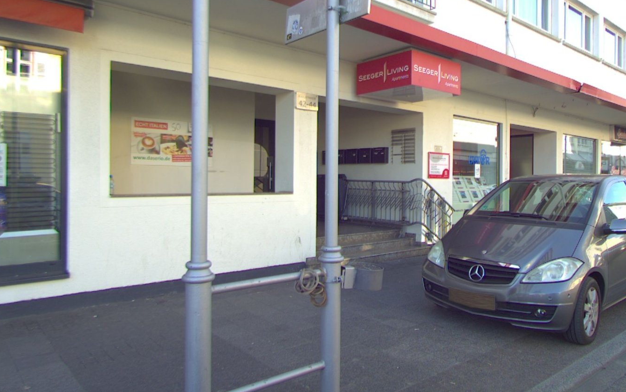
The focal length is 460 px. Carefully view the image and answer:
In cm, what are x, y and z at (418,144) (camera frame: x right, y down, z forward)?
(209, -98, 894)

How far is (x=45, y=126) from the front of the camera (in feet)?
17.3

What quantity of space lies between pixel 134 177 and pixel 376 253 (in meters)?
4.15

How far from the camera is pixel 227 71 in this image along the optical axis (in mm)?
6321

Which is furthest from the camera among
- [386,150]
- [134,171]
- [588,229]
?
[386,150]

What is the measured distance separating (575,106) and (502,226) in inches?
367

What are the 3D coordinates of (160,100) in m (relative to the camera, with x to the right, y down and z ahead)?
(-2.49, -1.52, 7.85)

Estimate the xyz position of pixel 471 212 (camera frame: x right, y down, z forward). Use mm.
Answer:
(1884, 189, 5334)

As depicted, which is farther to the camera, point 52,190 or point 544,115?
point 544,115

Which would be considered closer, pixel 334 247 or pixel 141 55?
pixel 141 55

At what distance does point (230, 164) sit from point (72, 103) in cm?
351

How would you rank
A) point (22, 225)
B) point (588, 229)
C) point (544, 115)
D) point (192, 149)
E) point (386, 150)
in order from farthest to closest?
point (544, 115) → point (386, 150) → point (192, 149) → point (22, 225) → point (588, 229)

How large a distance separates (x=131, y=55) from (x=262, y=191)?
7.57 ft

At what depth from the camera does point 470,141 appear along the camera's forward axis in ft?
49.6

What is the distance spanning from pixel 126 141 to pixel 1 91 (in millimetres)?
2557

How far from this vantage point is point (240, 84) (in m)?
6.78

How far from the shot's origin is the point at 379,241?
848cm

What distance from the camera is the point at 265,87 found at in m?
7.04

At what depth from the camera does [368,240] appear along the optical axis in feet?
27.8

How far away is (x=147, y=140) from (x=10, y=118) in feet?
8.79

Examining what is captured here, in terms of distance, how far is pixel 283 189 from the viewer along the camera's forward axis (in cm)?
726

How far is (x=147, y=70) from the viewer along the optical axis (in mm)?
6061

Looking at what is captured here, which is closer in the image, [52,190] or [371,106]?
[52,190]
